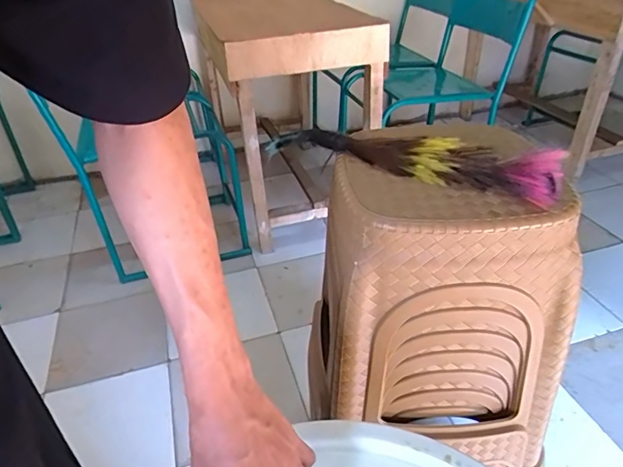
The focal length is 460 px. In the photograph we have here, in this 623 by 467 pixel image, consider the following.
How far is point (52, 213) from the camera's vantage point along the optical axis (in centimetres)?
190.4

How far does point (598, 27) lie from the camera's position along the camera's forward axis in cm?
186.4

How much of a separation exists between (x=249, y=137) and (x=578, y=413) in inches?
42.43

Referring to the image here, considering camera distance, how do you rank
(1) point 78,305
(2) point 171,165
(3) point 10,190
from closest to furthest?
1. (2) point 171,165
2. (1) point 78,305
3. (3) point 10,190

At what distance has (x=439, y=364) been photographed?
588mm

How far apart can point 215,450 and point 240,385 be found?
0.051 metres

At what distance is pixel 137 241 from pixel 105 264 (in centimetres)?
128.3

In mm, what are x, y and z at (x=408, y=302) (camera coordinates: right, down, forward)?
(111, 79, 527)

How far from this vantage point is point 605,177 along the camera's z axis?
207.5 centimetres

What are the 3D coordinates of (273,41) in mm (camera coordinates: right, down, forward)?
(-97, -494, 1187)

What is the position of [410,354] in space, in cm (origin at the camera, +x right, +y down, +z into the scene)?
(12.4, 15.2, 57.8)

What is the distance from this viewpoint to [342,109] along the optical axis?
1836 millimetres

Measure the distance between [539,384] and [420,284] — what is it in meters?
0.249

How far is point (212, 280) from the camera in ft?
1.230

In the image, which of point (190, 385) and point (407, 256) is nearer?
point (190, 385)

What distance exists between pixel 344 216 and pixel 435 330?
0.174 m

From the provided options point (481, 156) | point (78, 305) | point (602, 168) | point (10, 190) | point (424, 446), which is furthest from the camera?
point (602, 168)

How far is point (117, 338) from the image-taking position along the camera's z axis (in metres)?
1.301

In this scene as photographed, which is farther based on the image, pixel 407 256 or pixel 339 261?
pixel 339 261

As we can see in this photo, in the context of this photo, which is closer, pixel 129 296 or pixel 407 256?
pixel 407 256

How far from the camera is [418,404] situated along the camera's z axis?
2.058ft

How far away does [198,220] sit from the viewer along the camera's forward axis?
36.8 cm

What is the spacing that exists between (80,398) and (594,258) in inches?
63.61
